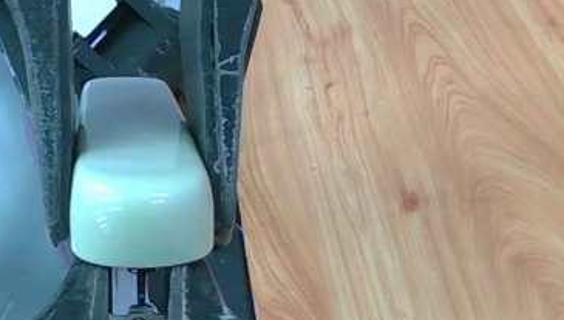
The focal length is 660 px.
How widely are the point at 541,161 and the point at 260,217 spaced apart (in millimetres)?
185

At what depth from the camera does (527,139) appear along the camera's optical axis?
0.480 m

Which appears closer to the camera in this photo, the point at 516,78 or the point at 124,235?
the point at 124,235

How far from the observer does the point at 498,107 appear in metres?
0.502

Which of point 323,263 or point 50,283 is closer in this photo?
point 323,263

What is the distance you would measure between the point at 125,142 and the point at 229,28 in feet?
0.100

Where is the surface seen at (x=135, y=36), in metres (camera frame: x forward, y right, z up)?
(0.431, -0.097, 0.082)

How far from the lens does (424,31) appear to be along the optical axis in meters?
0.567

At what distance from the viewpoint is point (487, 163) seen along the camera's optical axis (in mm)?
477

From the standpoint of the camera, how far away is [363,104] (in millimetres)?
534

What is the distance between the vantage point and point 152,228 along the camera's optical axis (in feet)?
0.389

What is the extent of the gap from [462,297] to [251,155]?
191 millimetres

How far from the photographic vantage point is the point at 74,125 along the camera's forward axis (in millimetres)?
137

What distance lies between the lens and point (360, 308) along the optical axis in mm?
431

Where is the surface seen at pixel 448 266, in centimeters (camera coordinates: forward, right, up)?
(43.6, 9.9, -6.6)

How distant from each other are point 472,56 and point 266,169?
0.568 feet

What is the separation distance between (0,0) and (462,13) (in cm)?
46.0

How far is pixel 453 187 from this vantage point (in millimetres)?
470

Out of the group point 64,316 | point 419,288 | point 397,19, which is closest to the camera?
point 64,316

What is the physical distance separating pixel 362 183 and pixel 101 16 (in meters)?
0.215

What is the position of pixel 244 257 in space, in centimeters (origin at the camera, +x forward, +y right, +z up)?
(47.8, -2.8, -7.0)

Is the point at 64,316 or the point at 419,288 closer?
the point at 64,316

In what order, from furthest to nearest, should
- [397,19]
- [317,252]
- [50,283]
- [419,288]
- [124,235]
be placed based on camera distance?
[397,19] > [50,283] > [317,252] > [419,288] > [124,235]
